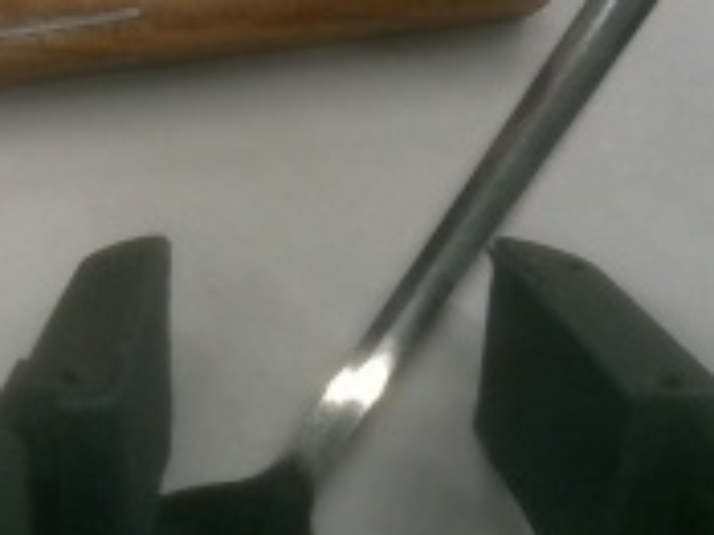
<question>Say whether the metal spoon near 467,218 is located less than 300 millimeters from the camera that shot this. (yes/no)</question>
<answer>yes</answer>
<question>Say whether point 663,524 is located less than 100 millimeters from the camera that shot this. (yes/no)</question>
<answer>yes</answer>
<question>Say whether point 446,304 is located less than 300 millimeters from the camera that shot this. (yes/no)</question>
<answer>yes</answer>
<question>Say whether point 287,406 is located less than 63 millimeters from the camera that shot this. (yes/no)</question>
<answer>no</answer>
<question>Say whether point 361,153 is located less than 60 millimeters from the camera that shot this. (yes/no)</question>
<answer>no</answer>
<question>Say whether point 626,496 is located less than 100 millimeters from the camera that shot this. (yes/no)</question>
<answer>yes</answer>
